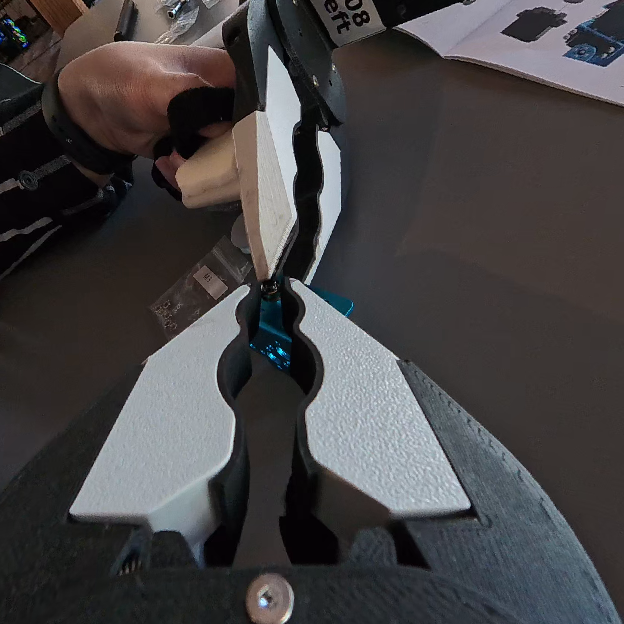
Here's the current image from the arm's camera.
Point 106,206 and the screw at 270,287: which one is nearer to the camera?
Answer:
the screw at 270,287
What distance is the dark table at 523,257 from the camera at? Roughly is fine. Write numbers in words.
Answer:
seventeen centimetres
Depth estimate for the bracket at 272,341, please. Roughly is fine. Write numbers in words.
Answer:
sixteen centimetres
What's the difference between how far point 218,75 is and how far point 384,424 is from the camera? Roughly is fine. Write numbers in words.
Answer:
thirteen centimetres
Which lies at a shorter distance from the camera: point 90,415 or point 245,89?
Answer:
point 90,415
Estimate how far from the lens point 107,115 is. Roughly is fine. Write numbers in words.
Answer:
twenty-three centimetres
